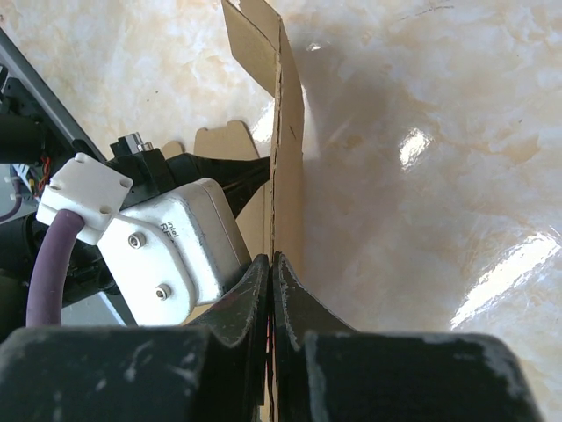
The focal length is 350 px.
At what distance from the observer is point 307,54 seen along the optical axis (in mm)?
280

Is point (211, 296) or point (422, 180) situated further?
point (422, 180)

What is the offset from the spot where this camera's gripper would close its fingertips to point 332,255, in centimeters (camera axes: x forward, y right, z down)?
(14.3, 4.7, 1.5)

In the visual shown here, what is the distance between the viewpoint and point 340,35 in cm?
26.6

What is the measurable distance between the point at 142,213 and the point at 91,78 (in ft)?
1.25

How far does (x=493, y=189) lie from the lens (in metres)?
0.23

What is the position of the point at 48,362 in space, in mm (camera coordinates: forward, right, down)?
(31, -21, 14)

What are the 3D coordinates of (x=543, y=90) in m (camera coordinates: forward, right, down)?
(0.212, 0.164, -0.077)

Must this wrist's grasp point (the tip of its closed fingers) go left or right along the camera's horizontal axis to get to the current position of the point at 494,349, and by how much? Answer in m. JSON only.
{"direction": "right", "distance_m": 0.024}

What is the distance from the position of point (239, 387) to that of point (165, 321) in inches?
3.20

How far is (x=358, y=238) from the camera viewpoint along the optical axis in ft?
0.92

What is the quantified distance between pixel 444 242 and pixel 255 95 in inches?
7.83

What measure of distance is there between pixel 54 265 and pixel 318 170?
22.3 cm

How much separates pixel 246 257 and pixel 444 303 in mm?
191

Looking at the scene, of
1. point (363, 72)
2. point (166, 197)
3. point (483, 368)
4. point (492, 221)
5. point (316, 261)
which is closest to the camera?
point (483, 368)

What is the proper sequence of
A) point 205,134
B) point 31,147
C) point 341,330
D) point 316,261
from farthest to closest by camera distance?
point 31,147 → point 205,134 → point 316,261 → point 341,330

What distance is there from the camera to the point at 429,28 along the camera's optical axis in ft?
0.78

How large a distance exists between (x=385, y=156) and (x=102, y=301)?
0.39 metres

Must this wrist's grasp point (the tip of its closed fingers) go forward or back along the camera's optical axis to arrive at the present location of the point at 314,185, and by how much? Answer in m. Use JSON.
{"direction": "forward", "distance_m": 0.142}

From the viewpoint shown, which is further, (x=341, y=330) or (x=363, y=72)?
(x=363, y=72)

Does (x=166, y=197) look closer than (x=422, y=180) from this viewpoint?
Yes

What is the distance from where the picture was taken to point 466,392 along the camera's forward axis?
0.100ft

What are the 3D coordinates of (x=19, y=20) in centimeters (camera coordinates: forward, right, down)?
(45.9, -35.1, -26.0)

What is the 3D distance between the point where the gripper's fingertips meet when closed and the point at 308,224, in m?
0.15

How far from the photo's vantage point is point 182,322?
121mm

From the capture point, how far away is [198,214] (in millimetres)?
114

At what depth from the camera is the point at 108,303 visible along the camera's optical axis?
43.8 cm
